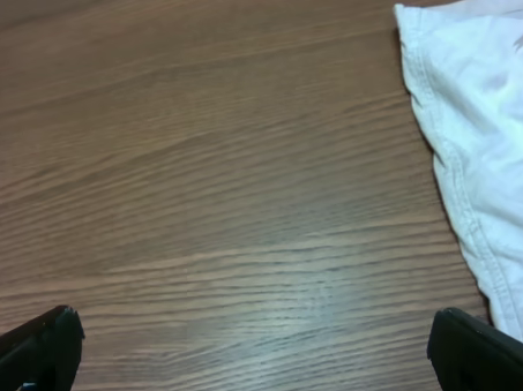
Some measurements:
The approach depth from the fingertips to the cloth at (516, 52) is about 28.6 centimetres.
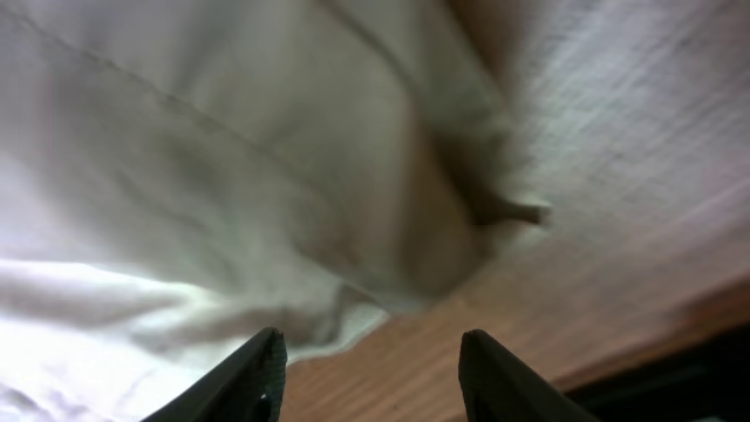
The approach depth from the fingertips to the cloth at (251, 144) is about 0.9 centimetres.
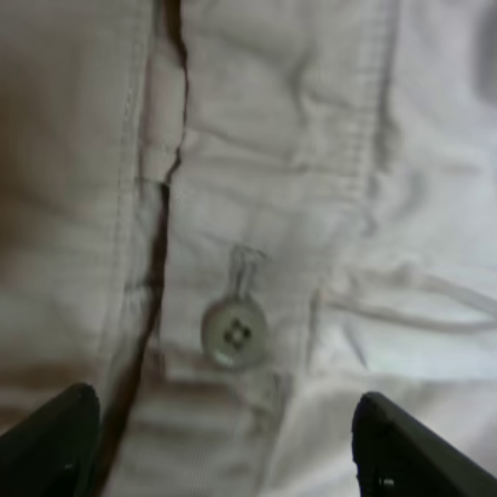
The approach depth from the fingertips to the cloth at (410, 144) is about 5.5 centimetres.
